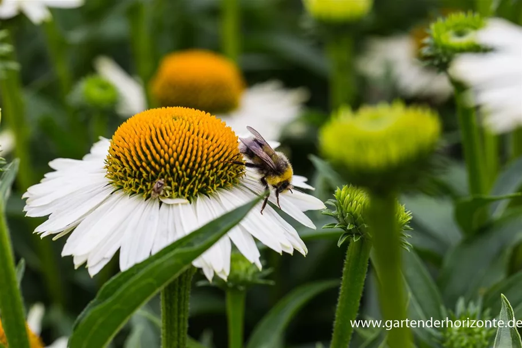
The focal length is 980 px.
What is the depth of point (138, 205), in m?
0.25
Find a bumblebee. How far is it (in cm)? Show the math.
Location: (267, 165)
Opposite edges: (246, 127), (279, 207)
Apparent size = sqrt((279 - 246)^2 + (207 - 127)^2) = 87 px
Physical size ≈ 2.4 cm
Distance from the camera = focal length * physical size / apparent size = 980 * 2.4 / 87 = 27.0 cm
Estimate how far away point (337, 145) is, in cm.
19.8
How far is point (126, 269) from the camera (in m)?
0.23
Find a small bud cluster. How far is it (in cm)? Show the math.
Location: (357, 216)
Opposite edges: (326, 203), (411, 229)
Apparent size = sqrt((411 - 326)^2 + (229 - 203)^2) = 89 px
Physical size ≈ 2.3 cm
Distance from the camera = focal length * physical size / apparent size = 980 * 2.3 / 89 = 25.3 cm
